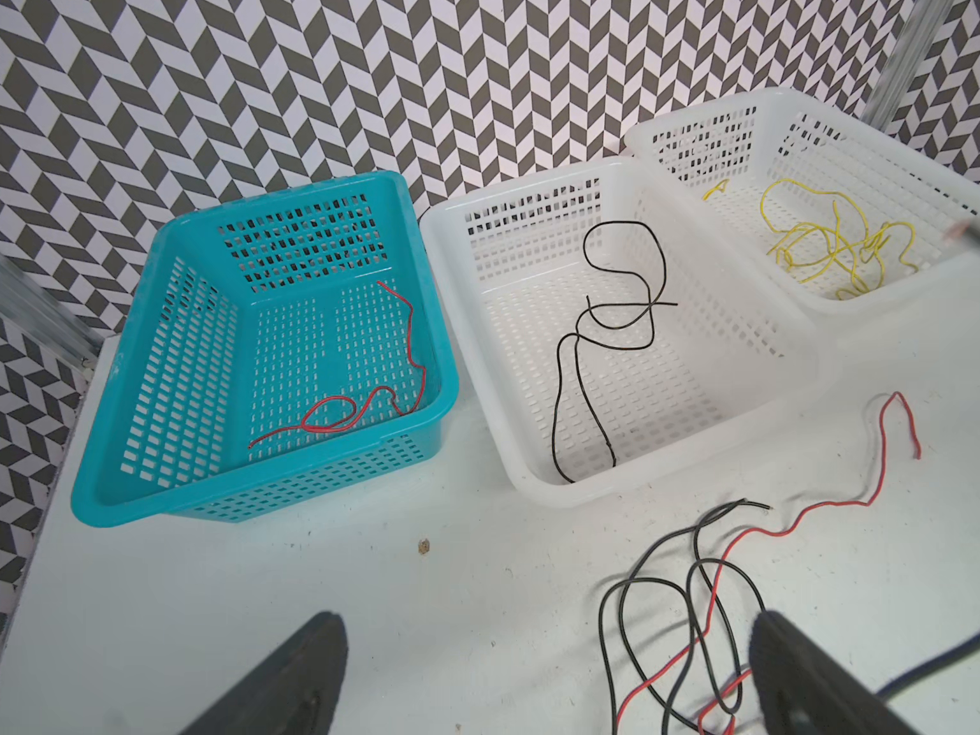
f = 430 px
[request] Compared to the blue basket at (267,320), does the white basket at (739,363) lie to the left or the right in this wrist-camera image?
[reply] right
[request] For grasp planning: is the width of the blue basket at (267,320) less than 500 mm?
[reply] yes
[request] Is the white basket at (739,363) wider than a width of 510 mm?
[reply] no
